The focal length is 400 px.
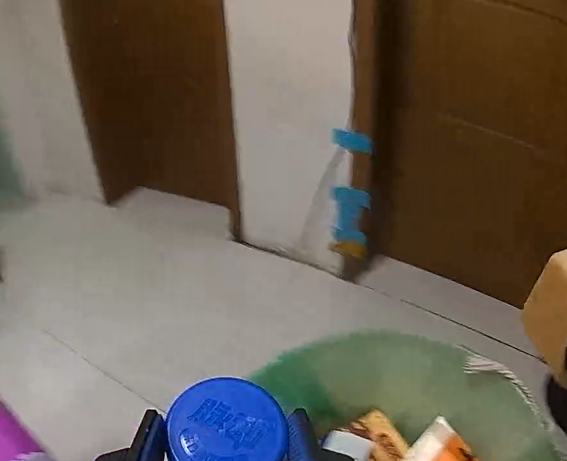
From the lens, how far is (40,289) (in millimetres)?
1339

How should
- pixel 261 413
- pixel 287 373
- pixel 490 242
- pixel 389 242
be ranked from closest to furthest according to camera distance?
pixel 261 413
pixel 287 373
pixel 490 242
pixel 389 242

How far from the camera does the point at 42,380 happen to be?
3.181ft

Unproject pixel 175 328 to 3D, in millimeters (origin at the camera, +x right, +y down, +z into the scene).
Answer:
(-338, 303, 1175)

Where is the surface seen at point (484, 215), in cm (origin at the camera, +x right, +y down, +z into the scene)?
(67.9, -8.4, 121.5)

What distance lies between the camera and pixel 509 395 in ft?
0.746

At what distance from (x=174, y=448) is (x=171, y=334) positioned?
3.731 feet

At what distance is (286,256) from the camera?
4.839 feet

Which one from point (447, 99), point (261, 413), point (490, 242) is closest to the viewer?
point (261, 413)

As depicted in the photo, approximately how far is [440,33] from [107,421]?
146.5 centimetres

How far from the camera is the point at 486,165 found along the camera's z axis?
1.140 meters

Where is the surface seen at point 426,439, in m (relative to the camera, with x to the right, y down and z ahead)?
(0.120, 0.157, 0.267)

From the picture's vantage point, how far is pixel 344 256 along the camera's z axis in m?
1.327

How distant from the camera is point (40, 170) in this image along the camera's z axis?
2007 millimetres

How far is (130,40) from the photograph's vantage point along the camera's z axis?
153.7 cm

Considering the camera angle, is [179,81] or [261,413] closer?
[261,413]

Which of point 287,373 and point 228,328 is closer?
point 287,373

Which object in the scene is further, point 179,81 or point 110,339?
point 179,81

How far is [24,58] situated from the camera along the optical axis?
1.628 m

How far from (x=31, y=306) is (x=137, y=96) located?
1057mm

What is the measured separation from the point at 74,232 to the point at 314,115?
1.248 meters

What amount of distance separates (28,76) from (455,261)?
2194 millimetres

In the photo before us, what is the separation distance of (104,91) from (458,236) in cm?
161.5
